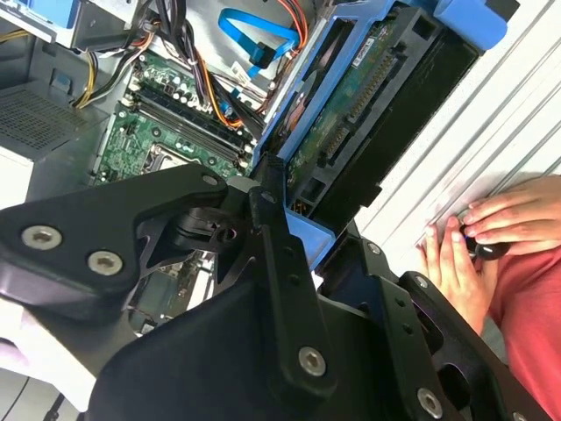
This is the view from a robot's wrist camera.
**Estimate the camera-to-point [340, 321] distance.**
approximately 8.9 centimetres

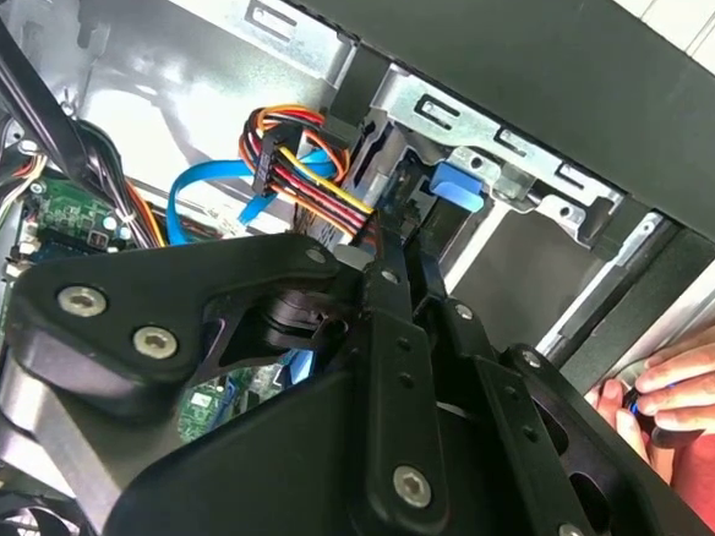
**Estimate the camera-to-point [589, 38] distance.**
approximately 11.8 centimetres

